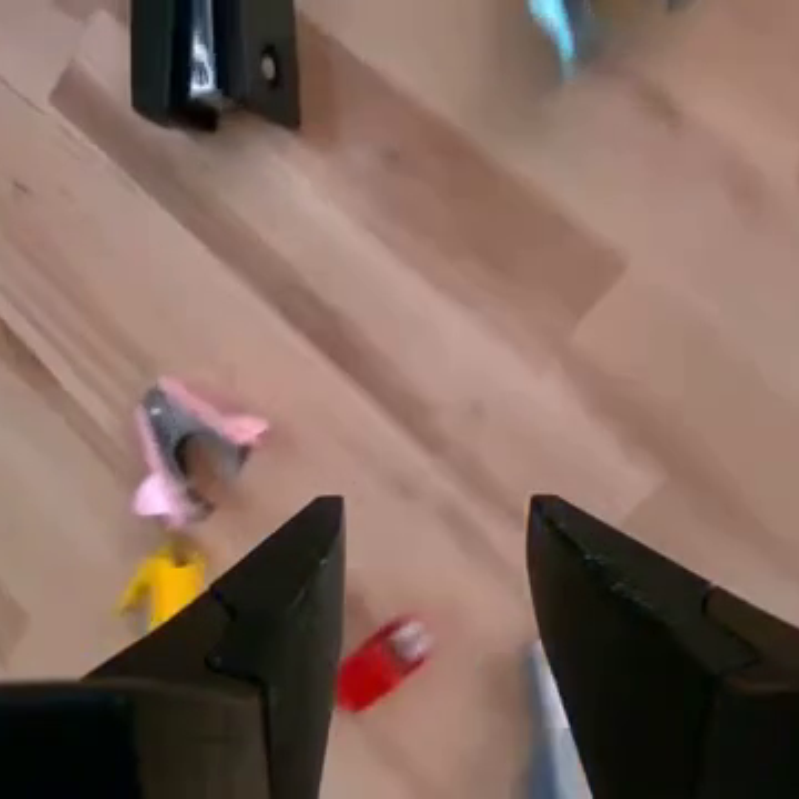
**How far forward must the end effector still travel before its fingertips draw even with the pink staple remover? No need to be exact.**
150 millimeters.

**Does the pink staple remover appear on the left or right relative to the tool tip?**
Left.

